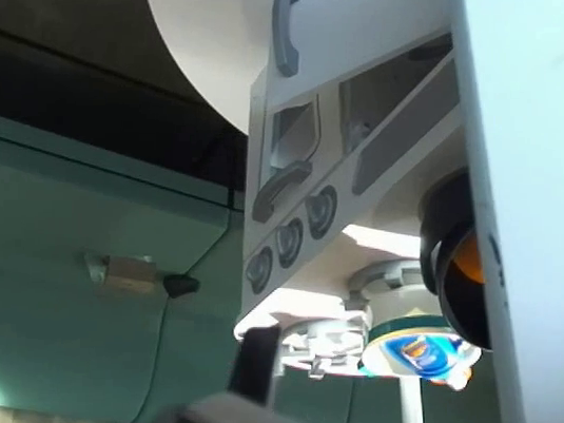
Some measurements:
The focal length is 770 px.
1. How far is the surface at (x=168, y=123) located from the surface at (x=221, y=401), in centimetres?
242.3 centimetres
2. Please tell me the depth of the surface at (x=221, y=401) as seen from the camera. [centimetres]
12.6 centimetres
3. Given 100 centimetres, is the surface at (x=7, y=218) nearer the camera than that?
No
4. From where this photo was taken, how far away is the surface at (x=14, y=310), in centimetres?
236.9 centimetres
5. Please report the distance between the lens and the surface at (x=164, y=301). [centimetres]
258.5 centimetres
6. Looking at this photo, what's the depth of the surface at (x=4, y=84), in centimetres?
235.5 centimetres
